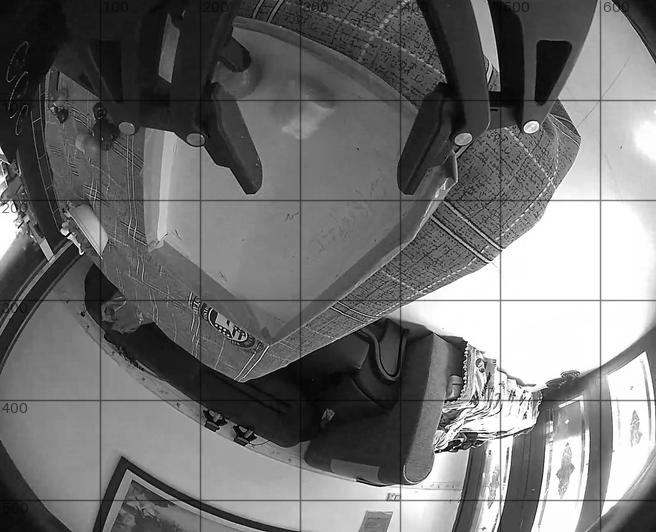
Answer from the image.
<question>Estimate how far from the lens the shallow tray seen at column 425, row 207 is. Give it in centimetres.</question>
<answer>13.7 cm</answer>
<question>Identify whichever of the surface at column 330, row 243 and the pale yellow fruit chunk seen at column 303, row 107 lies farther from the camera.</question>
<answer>the surface at column 330, row 243</answer>
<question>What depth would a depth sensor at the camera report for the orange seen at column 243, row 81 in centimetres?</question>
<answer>13.2 cm</answer>
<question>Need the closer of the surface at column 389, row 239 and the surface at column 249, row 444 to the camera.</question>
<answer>the surface at column 389, row 239</answer>
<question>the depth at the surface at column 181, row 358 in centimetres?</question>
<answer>126.0 cm</answer>
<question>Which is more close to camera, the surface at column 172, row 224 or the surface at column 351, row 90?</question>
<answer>the surface at column 351, row 90</answer>
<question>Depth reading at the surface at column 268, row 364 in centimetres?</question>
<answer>48.1 cm</answer>
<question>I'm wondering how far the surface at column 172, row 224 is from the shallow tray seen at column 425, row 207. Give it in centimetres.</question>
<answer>32.0 cm</answer>
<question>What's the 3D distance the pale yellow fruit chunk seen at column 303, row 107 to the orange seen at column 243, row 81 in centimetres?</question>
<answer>5.4 cm</answer>
